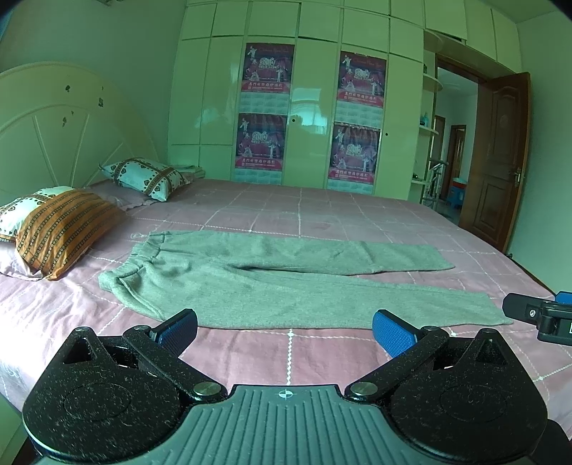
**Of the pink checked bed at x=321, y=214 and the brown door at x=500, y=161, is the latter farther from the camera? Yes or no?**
yes

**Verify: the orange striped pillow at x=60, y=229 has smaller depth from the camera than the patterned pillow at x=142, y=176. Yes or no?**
yes

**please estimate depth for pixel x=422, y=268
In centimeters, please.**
68.0

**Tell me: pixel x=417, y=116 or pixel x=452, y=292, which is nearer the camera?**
pixel x=452, y=292

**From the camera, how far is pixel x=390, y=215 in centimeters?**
118.4

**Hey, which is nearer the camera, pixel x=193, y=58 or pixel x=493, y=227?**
pixel x=193, y=58

